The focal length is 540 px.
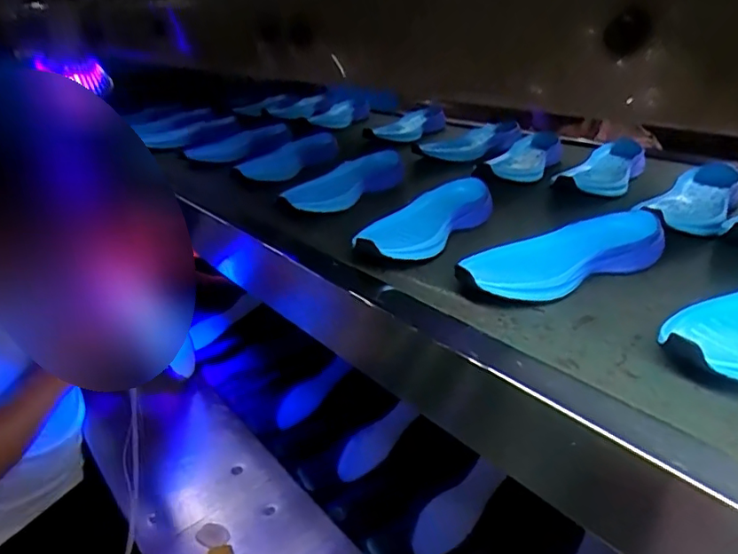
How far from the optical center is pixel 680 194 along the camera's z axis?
76.4 cm

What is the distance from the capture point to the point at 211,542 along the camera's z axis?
31.93 inches

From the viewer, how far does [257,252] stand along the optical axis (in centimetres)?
84.9

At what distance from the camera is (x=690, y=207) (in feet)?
2.429

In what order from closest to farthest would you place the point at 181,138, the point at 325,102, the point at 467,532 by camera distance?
1. the point at 467,532
2. the point at 181,138
3. the point at 325,102

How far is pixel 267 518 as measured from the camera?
33.63 inches

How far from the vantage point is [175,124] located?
1.599m

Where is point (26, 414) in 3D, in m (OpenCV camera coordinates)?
(-0.512, 0.205, 0.814)

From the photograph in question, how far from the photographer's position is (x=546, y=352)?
1.542ft

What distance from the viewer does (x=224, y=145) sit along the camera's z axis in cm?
124.4

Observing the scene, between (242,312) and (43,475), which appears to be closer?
(43,475)

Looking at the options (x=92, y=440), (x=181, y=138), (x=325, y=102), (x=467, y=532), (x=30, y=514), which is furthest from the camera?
(x=325, y=102)

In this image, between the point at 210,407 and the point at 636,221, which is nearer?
the point at 636,221

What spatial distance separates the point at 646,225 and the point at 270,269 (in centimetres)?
53.0

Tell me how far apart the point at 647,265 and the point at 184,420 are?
2.959 feet

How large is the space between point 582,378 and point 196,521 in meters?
0.684

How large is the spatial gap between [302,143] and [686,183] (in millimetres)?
716

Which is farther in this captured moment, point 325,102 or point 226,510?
point 325,102

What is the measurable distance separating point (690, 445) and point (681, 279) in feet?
0.983

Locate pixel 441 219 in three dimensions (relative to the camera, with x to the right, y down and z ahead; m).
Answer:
(0.092, -0.073, 0.694)

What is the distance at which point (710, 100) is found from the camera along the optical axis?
0.565ft

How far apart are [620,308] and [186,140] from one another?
118.5 cm

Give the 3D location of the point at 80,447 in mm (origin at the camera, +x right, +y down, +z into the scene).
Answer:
(-562, 332, 1060)
